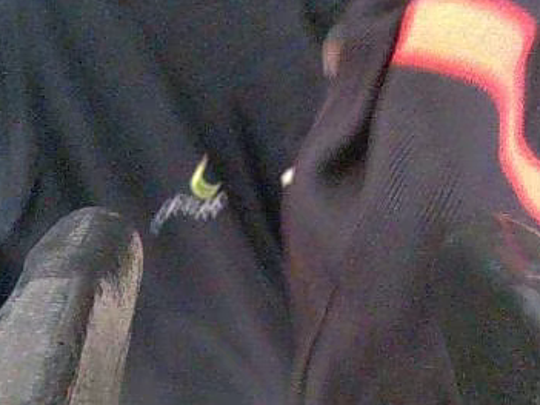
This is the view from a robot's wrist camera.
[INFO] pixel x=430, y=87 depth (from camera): 13cm
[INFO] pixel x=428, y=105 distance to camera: 13cm
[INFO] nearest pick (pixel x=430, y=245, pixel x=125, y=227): Pixel x=125, y=227
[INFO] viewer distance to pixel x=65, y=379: 6cm
